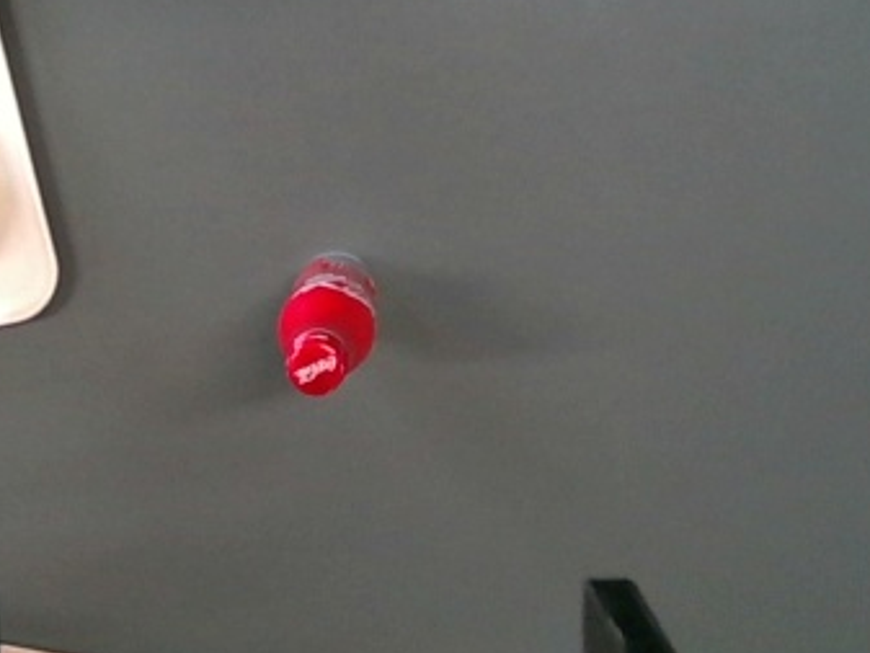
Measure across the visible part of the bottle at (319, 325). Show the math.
Real size ≈ 4.8 cm
Edges: (280, 325), (375, 325)
Size in the image = 375 − 280 = 95 px
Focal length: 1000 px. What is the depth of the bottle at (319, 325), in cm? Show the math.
Depth = focal length × real size / size in the image = 1000 × 4.8 / 95 = 50.5 cm
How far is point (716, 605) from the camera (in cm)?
65.2
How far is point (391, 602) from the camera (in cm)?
65.4
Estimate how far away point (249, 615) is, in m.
0.657
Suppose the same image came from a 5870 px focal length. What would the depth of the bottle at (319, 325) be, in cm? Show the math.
Depth = focal length × real size / size in the image = 5870 × 4.8 / 95 = 296.6 cm
